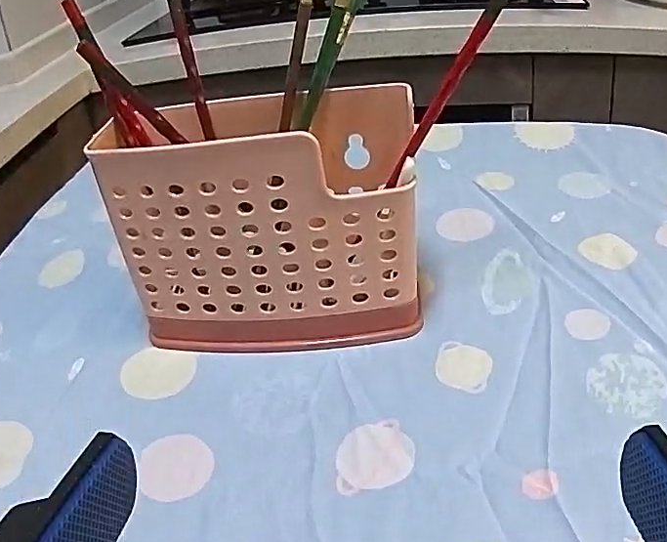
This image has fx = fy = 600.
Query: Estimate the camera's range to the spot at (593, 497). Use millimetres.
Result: 267 millimeters
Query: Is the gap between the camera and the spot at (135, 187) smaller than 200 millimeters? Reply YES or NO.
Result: NO
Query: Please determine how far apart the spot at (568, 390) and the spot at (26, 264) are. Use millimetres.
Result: 467 millimeters
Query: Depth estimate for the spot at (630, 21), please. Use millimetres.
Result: 733 millimeters
